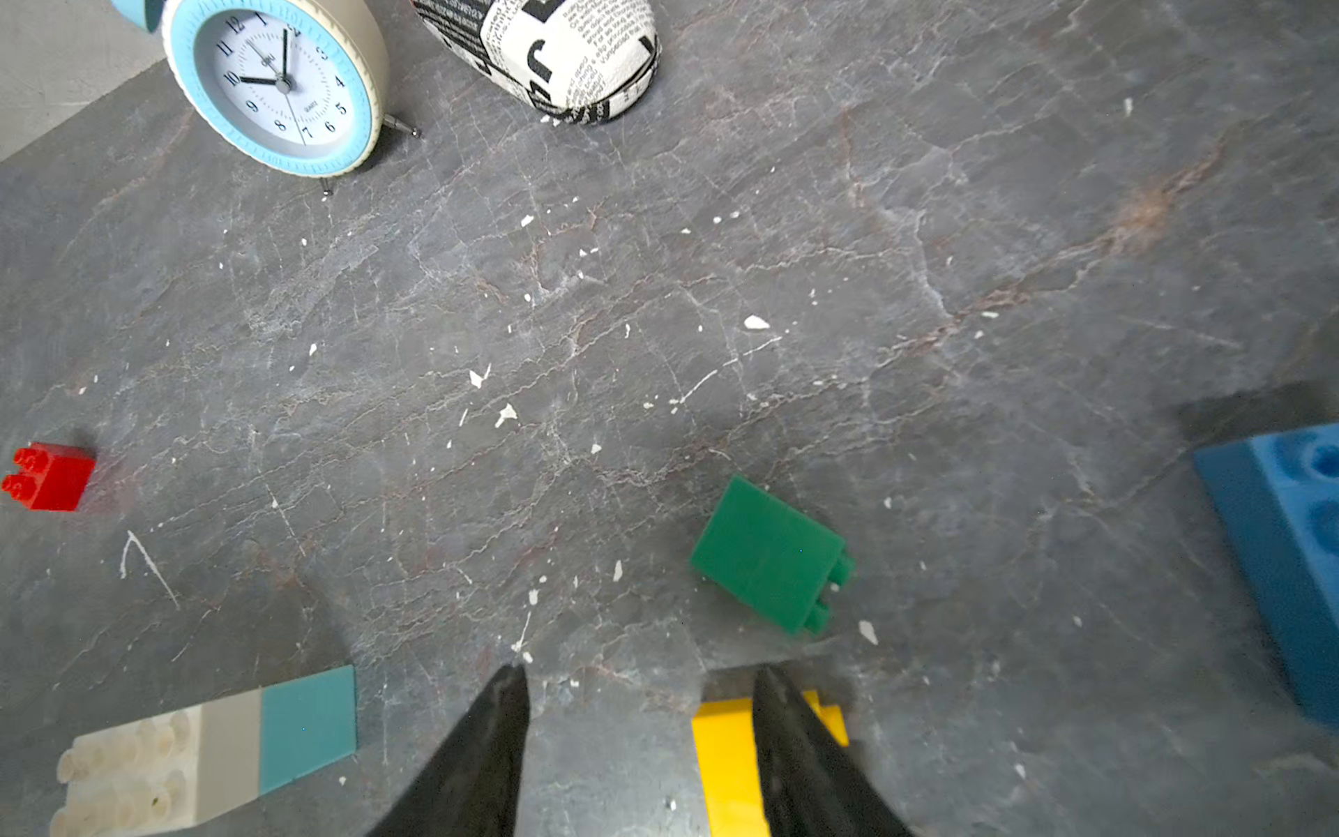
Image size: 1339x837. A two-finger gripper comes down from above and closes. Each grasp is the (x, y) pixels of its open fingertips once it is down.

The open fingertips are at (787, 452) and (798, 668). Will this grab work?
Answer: Yes

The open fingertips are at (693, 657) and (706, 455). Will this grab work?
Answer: No

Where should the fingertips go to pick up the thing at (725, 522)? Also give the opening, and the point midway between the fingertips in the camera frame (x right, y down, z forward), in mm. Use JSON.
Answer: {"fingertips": [[734, 631], [815, 481]], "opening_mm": 54, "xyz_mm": [43, 42, 156]}

